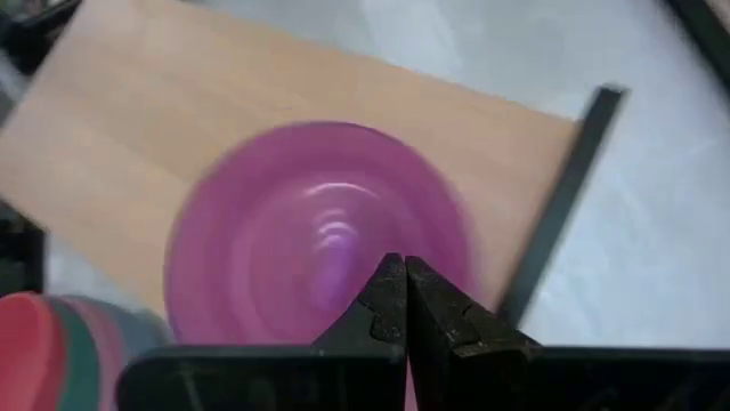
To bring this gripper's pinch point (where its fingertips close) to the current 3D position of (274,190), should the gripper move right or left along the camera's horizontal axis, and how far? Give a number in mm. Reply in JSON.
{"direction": "left", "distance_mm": 53}

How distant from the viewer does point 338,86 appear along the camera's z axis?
0.234 m

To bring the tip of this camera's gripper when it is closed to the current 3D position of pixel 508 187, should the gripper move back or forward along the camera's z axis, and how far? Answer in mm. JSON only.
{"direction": "forward", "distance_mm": 80}

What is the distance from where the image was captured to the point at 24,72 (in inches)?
20.56

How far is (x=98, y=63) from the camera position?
29.5 centimetres

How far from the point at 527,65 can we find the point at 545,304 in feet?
0.738

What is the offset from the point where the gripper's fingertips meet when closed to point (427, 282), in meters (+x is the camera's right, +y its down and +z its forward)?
(0.003, -0.002, -0.026)

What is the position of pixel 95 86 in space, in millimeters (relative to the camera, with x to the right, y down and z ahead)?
(-215, -95, 288)

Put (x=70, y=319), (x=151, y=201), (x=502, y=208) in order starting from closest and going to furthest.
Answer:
(x=502, y=208) → (x=151, y=201) → (x=70, y=319)

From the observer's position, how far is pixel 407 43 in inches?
15.73

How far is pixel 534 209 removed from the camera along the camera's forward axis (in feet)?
0.601

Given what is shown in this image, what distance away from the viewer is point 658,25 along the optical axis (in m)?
0.336

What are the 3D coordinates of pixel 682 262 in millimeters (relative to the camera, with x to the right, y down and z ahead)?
(243, 42, 283)

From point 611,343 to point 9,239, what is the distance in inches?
25.65

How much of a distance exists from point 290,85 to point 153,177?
112 mm

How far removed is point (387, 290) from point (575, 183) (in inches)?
5.84

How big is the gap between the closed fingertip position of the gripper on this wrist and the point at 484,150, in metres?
0.114

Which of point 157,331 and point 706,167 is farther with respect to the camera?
point 157,331

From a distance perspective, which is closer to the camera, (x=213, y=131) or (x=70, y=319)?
(x=213, y=131)

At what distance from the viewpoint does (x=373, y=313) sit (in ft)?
0.227

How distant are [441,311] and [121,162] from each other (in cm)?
27.3

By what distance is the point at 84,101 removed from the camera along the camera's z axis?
287 mm

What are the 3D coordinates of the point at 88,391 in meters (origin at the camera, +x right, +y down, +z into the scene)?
(-0.211, 0.138, 0.276)

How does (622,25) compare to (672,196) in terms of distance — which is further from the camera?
(622,25)

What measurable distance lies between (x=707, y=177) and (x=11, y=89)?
81.7 centimetres

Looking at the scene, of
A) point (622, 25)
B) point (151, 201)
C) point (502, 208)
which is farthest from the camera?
point (622, 25)

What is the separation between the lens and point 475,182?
0.195 metres
